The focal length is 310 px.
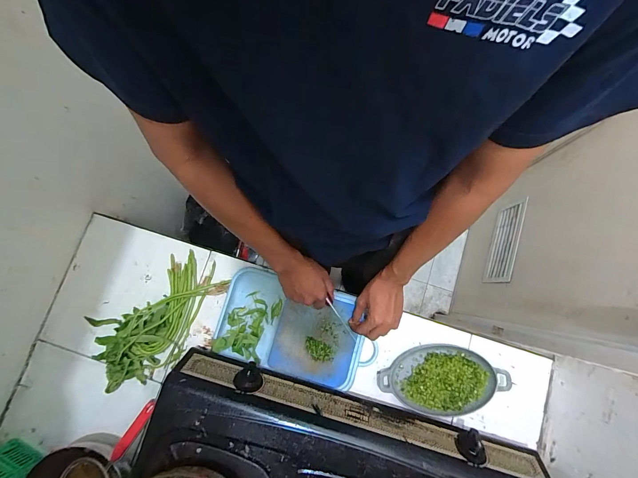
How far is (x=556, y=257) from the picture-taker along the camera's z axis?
861mm

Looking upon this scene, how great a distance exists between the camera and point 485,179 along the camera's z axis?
0.346m

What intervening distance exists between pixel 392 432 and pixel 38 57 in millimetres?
936

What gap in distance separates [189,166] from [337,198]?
0.624 ft

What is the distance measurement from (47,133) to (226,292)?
47.1 cm

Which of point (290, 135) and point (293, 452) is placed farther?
point (293, 452)

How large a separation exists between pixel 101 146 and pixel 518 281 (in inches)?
48.66

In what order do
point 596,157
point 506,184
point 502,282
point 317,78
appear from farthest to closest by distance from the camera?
point 502,282, point 596,157, point 506,184, point 317,78

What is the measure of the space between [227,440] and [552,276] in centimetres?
89.9

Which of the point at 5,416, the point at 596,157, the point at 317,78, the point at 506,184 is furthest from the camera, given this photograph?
the point at 596,157

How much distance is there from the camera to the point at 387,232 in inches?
16.36

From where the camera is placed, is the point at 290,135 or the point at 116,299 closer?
the point at 290,135

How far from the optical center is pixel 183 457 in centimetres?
50.7

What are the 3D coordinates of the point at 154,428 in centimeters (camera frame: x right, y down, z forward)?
(-27.9, 32.1, 52.2)

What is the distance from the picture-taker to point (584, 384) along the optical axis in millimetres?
563

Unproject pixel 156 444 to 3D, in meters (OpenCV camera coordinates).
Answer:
(-0.271, 0.344, 0.514)

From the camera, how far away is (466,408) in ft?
2.030

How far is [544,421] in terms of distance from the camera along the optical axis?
614 mm

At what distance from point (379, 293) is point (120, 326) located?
552 mm

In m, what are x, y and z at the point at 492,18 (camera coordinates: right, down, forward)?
(0.092, -0.117, 0.164)

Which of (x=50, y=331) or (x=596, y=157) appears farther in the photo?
(x=596, y=157)

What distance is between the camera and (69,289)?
2.289ft

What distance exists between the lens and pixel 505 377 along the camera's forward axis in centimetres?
61.2
